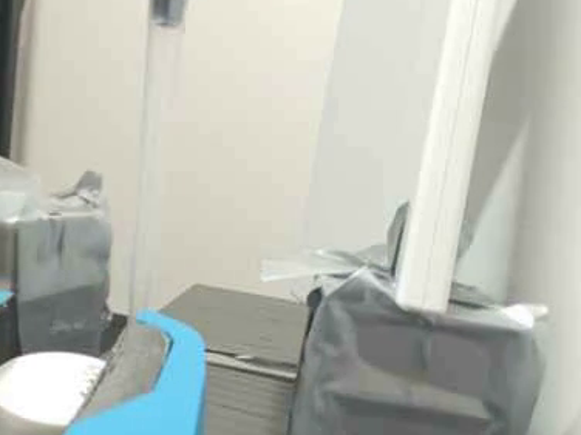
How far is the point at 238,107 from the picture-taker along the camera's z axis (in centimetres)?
110.6

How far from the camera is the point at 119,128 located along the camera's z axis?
1149 mm

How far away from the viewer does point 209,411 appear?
1.378ft

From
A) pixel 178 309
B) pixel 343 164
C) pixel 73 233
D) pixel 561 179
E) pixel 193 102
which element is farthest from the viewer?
pixel 193 102

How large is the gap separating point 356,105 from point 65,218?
241mm

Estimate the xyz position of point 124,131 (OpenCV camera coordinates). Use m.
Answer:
(-0.282, -0.145, 1.147)

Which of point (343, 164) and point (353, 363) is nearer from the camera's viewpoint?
point (353, 363)

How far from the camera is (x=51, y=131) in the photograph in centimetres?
118.0

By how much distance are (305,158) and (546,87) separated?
749mm

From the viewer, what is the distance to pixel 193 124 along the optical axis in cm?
112.4

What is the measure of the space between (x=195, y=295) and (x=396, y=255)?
460mm

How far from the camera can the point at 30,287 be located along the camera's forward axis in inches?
12.98

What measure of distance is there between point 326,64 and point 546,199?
30.65 inches

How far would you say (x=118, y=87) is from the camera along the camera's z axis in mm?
1145

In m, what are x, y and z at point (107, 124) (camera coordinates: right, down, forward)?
(-0.312, -0.159, 1.154)

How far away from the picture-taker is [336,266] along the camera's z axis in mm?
339

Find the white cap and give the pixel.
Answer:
(39, 403)

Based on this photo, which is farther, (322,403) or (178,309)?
(178,309)
